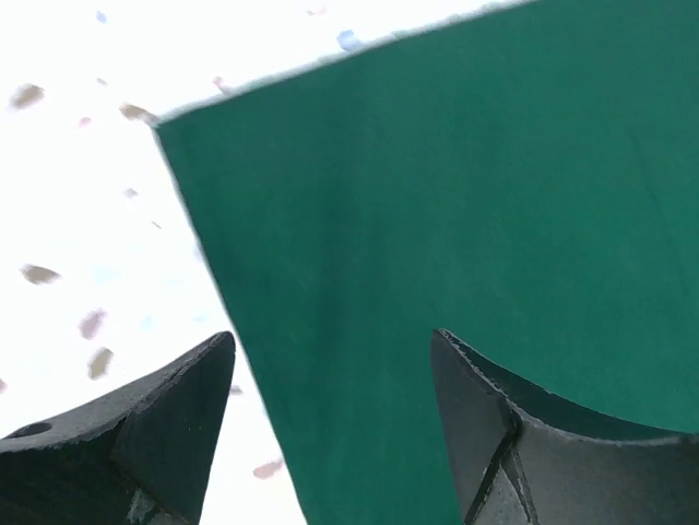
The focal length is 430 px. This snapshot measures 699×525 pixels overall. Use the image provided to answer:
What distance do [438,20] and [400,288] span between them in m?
0.169

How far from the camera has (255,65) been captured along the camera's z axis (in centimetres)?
25.4

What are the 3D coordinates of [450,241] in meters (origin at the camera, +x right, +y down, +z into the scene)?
(0.058, -0.015, 0.264)

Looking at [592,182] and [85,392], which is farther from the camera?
[592,182]

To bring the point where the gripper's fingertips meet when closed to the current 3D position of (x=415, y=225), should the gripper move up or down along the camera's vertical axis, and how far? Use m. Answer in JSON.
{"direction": "up", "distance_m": 0.049}

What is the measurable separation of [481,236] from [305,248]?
109 mm

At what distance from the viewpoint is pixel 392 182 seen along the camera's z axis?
0.850 feet

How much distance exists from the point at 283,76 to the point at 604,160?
212 millimetres

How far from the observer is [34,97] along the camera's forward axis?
24.1cm

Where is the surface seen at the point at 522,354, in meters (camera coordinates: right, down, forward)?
(0.105, 0.056, 0.269)

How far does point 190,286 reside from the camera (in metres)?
0.248

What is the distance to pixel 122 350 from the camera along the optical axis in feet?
0.796

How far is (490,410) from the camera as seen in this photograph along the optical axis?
0.087 metres

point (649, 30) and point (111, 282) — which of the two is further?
point (649, 30)

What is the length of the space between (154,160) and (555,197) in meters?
0.248

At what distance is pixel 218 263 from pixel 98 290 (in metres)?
0.070

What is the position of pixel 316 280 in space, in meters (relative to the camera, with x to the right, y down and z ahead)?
(-0.024, 0.009, 0.254)

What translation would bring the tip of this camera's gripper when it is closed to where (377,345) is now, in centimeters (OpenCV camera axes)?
(2.1, 2.3, 11.0)

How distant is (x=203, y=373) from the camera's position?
11.5 centimetres

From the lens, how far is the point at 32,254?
0.786 feet

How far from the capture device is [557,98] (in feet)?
0.892

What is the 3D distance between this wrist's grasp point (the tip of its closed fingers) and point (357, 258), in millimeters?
112

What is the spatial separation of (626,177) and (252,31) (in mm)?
255

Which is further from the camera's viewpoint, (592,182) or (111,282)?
(592,182)

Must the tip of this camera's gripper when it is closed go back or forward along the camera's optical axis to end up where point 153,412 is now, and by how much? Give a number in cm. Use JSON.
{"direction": "back", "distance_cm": 6.3}
